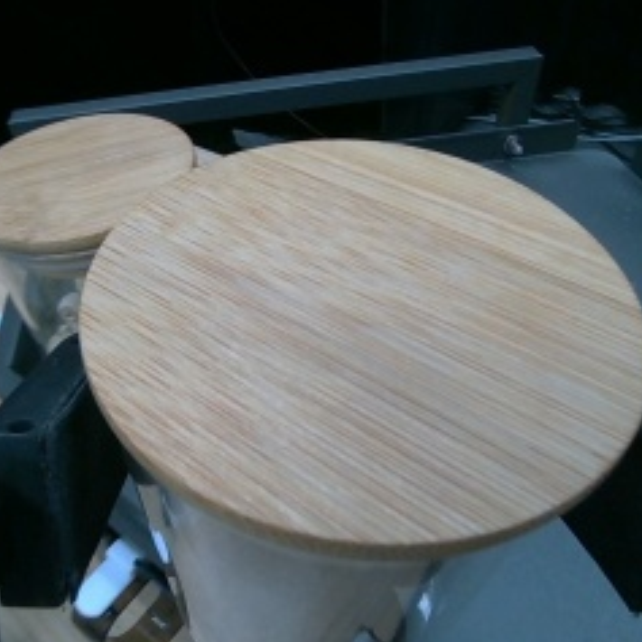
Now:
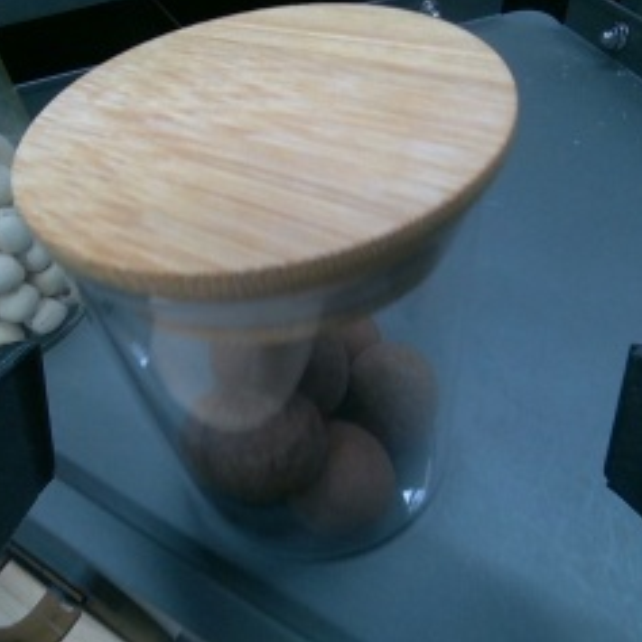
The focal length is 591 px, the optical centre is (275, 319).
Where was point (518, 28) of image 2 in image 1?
[589, 166]
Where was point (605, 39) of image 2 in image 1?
out of view
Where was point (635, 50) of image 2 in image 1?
out of view
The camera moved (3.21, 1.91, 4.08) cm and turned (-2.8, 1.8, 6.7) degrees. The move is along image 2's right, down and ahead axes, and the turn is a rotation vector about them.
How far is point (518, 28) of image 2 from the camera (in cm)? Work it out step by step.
In image 1: (589, 166)
Lens distortion: small
Corrected for the turn = (589, 166) rotated by (2.8, -1.8, -6.7) degrees = (549, 103)
Disparity in y = 103 - 28 = 75 px
Pixels from centre = 103 - 319 = -216 px
Depth = (focal length · move down - pixels from centre · move ahead) / disparity = (591 · 1.91 - (-216) · 4.08) / 75 = (1128.81 - (-881.28)) / 75 = 2010.09 / 75 = 26.8 cm
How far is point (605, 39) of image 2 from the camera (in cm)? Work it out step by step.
In image 1: out of view, so can't triangulate
Estimated depth ≈ 23.2 cm
